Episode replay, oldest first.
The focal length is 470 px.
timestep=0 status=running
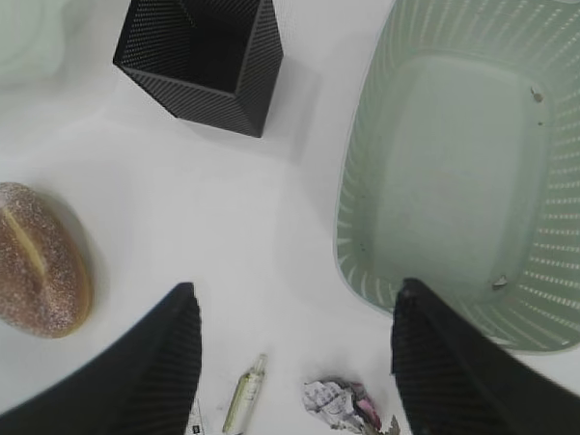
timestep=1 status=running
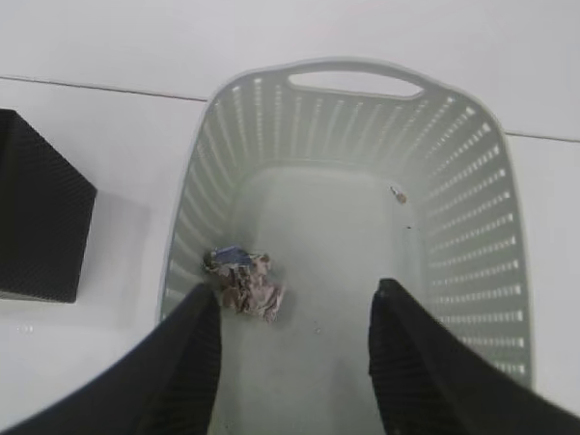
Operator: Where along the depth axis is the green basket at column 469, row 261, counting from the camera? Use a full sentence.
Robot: The green basket at column 469, row 261 sits 25.5 centimetres from the camera.
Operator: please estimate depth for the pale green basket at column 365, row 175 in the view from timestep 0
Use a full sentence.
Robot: The camera is separated from the pale green basket at column 365, row 175 in the view from timestep 0 by 34.8 centimetres.
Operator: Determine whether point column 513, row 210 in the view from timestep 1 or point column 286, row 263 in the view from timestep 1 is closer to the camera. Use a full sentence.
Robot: From the camera's viewpoint, the closer of point column 513, row 210 in the view from timestep 1 and point column 286, row 263 in the view from timestep 1 is point column 513, row 210 in the view from timestep 1.
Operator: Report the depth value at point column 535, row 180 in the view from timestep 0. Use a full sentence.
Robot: The range from the camera to point column 535, row 180 in the view from timestep 0 is 34.0 centimetres.
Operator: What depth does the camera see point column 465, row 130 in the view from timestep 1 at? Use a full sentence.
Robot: Measured from the camera, point column 465, row 130 in the view from timestep 1 is 24.3 centimetres away.
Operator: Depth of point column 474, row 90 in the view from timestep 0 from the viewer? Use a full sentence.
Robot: The distance from the camera to point column 474, row 90 in the view from timestep 0 is 35.1 centimetres.
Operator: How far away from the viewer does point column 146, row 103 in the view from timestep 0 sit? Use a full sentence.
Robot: Point column 146, row 103 in the view from timestep 0 appears at a camera distance of 37.1 centimetres.
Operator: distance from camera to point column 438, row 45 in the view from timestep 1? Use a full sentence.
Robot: Relative to the camera, point column 438, row 45 in the view from timestep 1 sits at a depth of 34.1 centimetres.
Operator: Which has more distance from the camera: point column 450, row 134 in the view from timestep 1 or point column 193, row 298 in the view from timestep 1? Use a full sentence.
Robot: Between point column 450, row 134 in the view from timestep 1 and point column 193, row 298 in the view from timestep 1, the one that lies farther from the camera is point column 450, row 134 in the view from timestep 1.
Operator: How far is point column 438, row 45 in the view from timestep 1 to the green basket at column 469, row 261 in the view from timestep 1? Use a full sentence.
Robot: The distance of point column 438, row 45 in the view from timestep 1 from the green basket at column 469, row 261 in the view from timestep 1 is about 17.3 centimetres.
